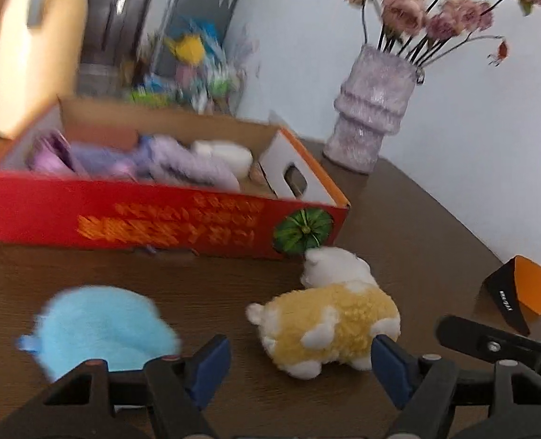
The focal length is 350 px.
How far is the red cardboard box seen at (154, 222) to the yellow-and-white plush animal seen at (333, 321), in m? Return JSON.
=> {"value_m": 0.160}
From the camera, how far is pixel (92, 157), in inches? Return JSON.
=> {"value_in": 12.5}
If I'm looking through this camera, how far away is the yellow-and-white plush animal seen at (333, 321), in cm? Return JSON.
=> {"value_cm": 21.4}
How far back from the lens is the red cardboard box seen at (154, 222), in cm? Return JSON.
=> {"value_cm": 27.5}
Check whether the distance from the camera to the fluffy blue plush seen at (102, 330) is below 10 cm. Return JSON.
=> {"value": false}
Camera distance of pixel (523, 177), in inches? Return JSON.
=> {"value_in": 20.5}
